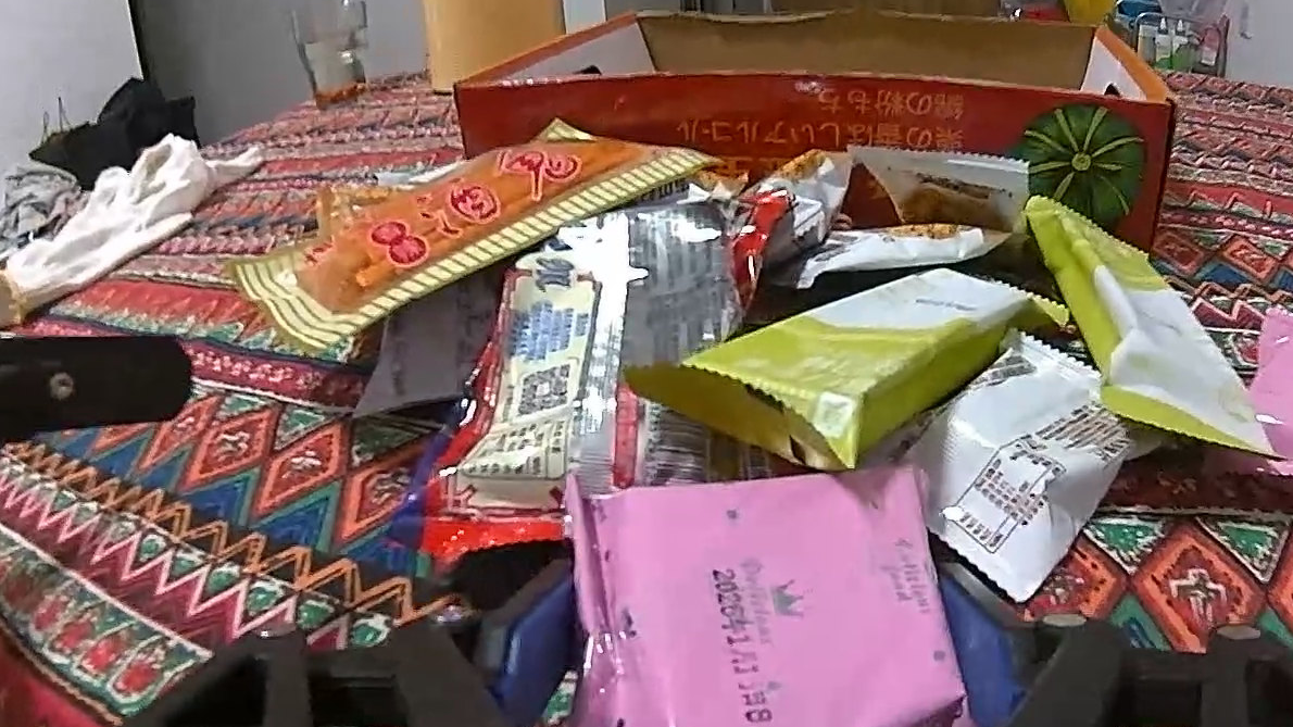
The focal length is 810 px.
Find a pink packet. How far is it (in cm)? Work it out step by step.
Location: (770, 651)
Opposite edges: (588, 647), (949, 635)
Span in pixels = √((949 - 588)² + (647 - 635)²) = 361 px
Actual span ≈ 5.5 cm
Distance from the camera = focal length × actual span / span in pixels = 810 × 5.5 / 361 = 12.3 cm
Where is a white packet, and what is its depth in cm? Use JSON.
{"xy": [1025, 455], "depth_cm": 18.6}
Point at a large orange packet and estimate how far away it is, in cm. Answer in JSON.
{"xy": [397, 249], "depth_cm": 24.2}
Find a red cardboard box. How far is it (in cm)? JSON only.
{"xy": [758, 92], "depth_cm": 31.7}
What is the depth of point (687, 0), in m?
3.526
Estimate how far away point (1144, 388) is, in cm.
17.8
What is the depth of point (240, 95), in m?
3.154
